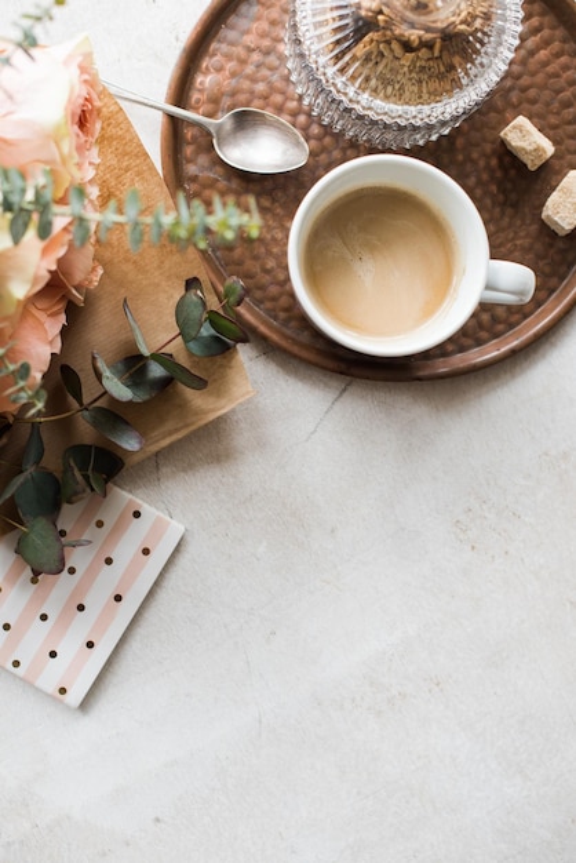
The real width of the coffee with crema is roughly 69mm.
Measured across, the white ceramic coffee cup comes to 87mm.
To grasp the green leaf at 142,377, the gripper must open about 26mm.
To grasp the brown sugar cube at 527,142, the gripper must open about 16mm.
